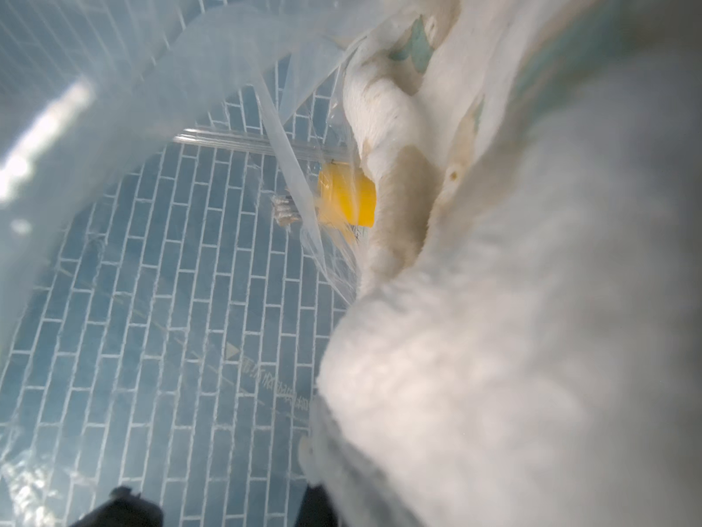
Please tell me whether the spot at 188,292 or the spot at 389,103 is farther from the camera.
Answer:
the spot at 188,292
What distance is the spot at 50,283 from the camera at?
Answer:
22.7 inches
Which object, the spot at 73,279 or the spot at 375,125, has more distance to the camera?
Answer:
the spot at 73,279
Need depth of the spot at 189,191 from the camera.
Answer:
27.5 inches
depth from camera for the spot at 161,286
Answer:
24.8 inches
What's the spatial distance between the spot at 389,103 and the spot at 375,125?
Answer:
0.5 inches
